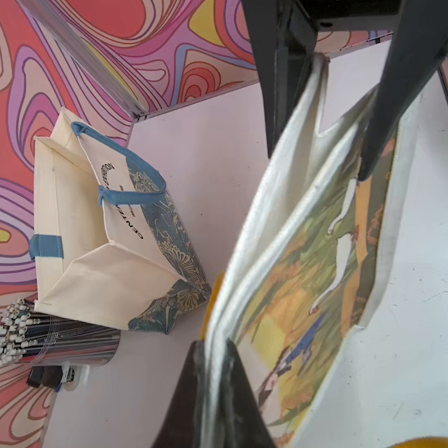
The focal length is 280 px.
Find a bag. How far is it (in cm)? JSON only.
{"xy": [120, 272], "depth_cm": 34.0}
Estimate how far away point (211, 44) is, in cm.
65.3
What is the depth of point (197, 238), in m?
0.541
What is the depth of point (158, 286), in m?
0.384
